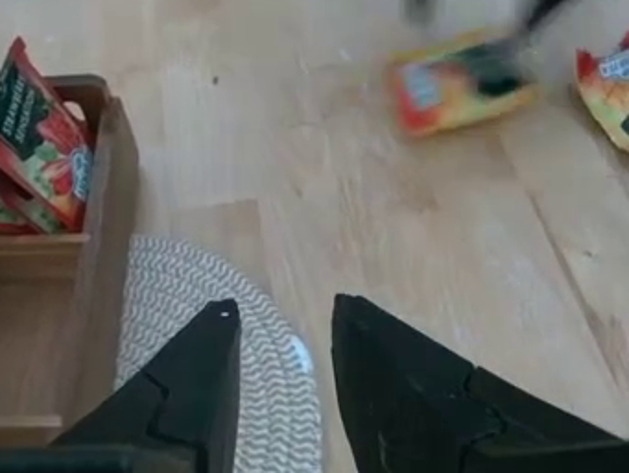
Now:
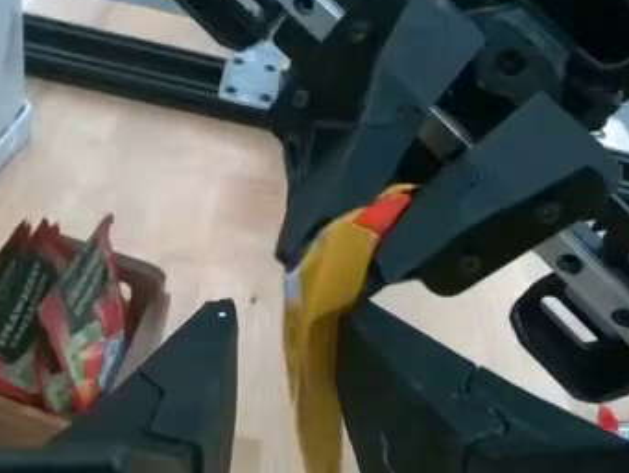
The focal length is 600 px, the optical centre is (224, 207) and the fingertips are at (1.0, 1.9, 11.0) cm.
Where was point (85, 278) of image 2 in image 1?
[16, 105]
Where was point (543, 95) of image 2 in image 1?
out of view
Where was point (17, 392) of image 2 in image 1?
[5, 227]
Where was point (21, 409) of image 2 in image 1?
[15, 240]
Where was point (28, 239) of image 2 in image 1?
out of view
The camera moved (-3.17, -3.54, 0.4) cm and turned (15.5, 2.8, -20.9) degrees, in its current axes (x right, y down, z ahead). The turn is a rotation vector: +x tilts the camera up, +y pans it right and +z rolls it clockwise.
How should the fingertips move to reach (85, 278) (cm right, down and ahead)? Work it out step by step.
Same point in image 1: (16, 105)
Lens distortion: small
With the camera's turn undone = (16, 105) rotated by (-15.5, -2.8, 20.9) degrees = (10, 192)
Parallax in y = 192 - 278 = -86 px
Pixels from centre = 192 - 207 = -15 px
Depth = (focal length * move down - pixels from centre * move ahead) / parallax = (600 * (-3.54) - (-15) * 0.4) / (-86) = (-2124 - (-6)) / (-86) = -2118 / (-86) = 24.6 cm
Right of the camera = (x - centre x) * depth / focal length = (85 - 224) * 24.6 / 600 = -5.7 cm
Down from the camera = (y - centre y) * depth / focal length = (278 - 207) * 24.6 / 600 = 2.9 cm
From the fingertips = (right, down, depth) - fingertips = (-5.7, 2.9, 24.6) - (1.0, 1.9, 11.0) = (-6.7, 1.0, 13.6) cm
Between the fingers? no
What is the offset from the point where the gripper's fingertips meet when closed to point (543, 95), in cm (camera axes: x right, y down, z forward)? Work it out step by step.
Same point in image 1: out of view, so can't triangulate
Depth ~ 13.9 cm
Right of the camera = (x - centre x) * depth / focal length = (543 - 224) * 13.9 / 600 = 7.4 cm
Down from the camera = (y - centre y) * depth / focal length = (95 - 207) * 13.9 / 600 = -2.6 cm
From the fingertips = (right, down, depth) - fingertips = (7.4, -2.6, 13.9) - (1.0, 1.9, 11.0) = (6.4, -4.5, 2.9) cm
Between the fingers? no
